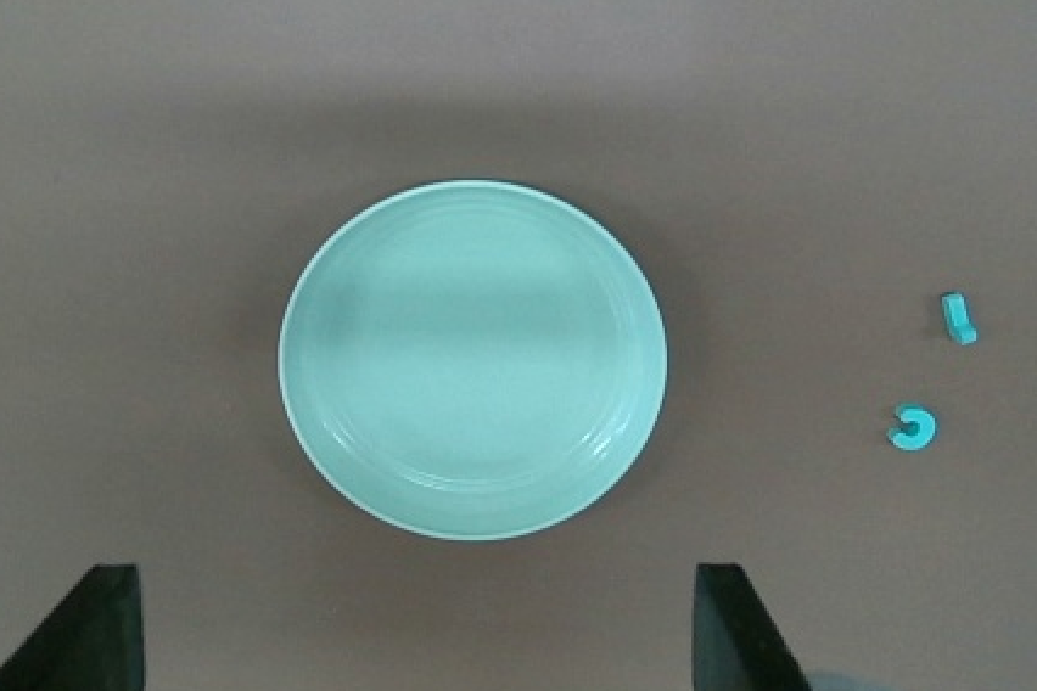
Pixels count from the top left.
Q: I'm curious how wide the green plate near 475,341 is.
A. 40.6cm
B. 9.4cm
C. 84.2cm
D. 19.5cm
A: D.
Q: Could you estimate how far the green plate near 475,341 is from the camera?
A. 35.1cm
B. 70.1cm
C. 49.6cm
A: C.
